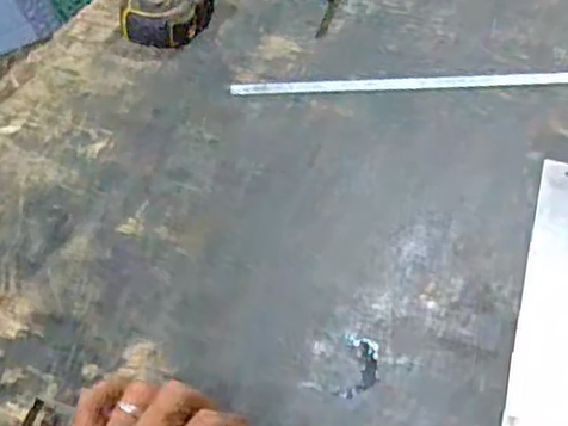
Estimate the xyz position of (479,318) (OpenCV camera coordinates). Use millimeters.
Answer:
(131, 71, 550)

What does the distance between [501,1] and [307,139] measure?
0.322 meters

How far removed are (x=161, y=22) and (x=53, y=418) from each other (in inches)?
16.29

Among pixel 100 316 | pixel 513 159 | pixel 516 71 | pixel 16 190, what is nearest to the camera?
pixel 100 316

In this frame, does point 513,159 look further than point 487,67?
No

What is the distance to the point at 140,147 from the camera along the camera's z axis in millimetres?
652

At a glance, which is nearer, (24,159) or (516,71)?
(24,159)

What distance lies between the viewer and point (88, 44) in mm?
768

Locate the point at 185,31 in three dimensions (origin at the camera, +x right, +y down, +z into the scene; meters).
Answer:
(-0.098, -0.181, 0.759)

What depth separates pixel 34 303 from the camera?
53.2 centimetres

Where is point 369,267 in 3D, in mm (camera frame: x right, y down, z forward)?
(61, 39, 576)

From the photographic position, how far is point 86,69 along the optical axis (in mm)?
735

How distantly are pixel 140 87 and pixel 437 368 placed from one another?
37.3 cm

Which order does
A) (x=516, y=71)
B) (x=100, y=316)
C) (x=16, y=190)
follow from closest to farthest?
(x=100, y=316)
(x=16, y=190)
(x=516, y=71)

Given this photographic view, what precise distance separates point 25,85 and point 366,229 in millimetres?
356

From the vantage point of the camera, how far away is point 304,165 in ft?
2.124

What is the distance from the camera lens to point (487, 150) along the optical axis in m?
0.675

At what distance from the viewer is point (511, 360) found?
1.723ft

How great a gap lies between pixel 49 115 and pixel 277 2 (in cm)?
29.6

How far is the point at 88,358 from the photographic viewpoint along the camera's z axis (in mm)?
504

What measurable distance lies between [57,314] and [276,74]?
0.331m

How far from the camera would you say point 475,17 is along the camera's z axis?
0.824 meters

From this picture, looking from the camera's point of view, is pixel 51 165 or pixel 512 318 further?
pixel 51 165
